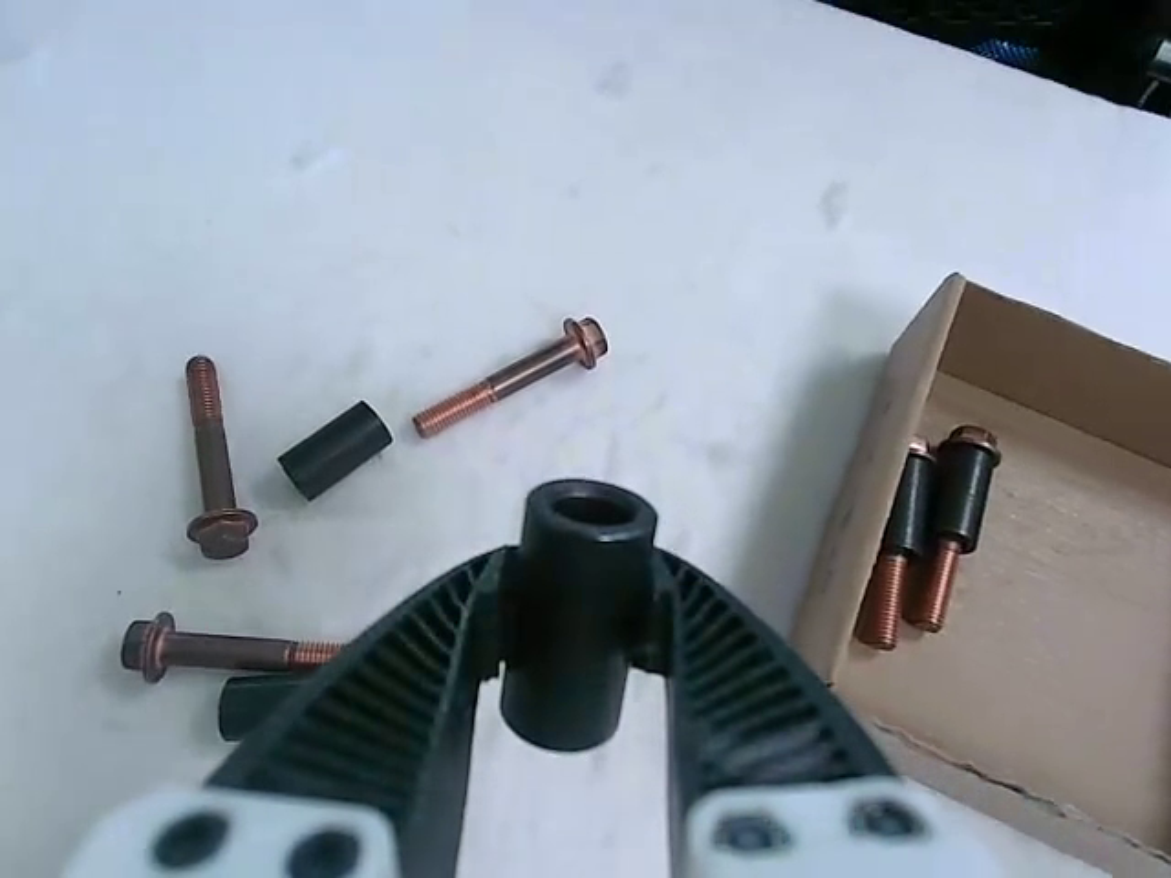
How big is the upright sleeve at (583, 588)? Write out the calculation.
True size: about 4.4 cm
Opposite edges: (561, 750), (599, 482)
Size in pixels = sqrt((599 - 561)^2 + (750 - 482)^2) = 271 px
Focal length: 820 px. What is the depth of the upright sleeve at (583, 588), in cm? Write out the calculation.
Depth = focal length * true size / size in pixels = 820 * 4.4 / 271 = 13.3 cm
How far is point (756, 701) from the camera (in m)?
0.097
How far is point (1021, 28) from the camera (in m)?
0.720
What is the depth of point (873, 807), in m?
0.077
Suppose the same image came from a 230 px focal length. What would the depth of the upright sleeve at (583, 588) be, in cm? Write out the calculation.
Depth = focal length * true size / size in pixels = 230 * 4.4 / 271 = 3.7 cm
